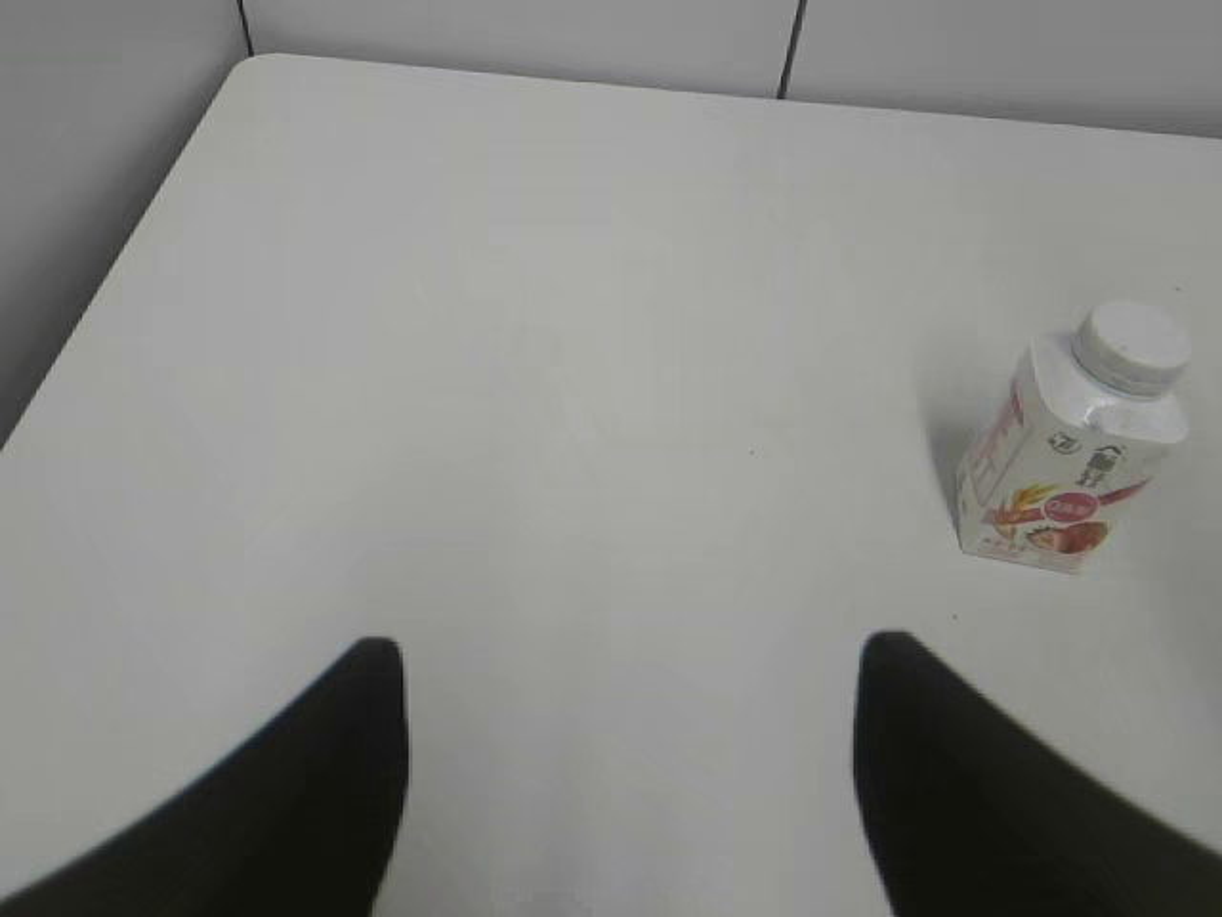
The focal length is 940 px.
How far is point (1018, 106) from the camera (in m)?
0.71
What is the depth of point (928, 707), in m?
0.10
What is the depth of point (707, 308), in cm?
54.0
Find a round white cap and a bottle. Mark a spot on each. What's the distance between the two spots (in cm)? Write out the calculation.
Round white cap: at (1131, 344), depth: about 35.2 cm
Bottle: at (1083, 430), depth: about 35.9 cm
Difference in the image plane: about 3.5 cm
Depth difference = 35.9 - 35.2 = 0.7 cm
Total distance = sqrt(difference in the image plane^2 + depth difference^2) = sqrt(3.5^2 + 0.7^2) = 3.6 cm
